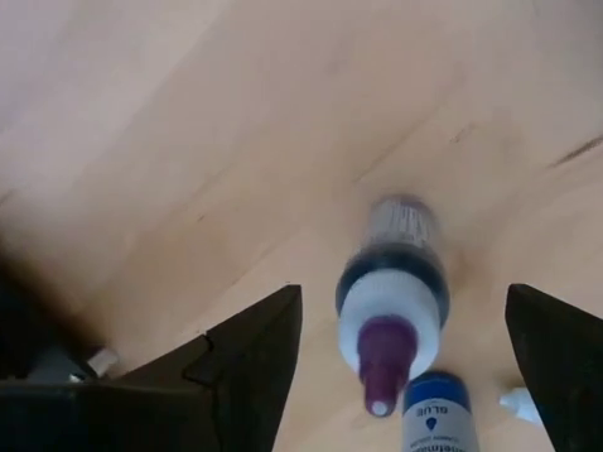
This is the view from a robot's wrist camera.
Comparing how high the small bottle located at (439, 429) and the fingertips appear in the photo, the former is lower.
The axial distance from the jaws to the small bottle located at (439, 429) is 43mm.
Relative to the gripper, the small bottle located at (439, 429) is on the right.
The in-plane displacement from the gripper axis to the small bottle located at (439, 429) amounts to 27mm right and 89mm down.
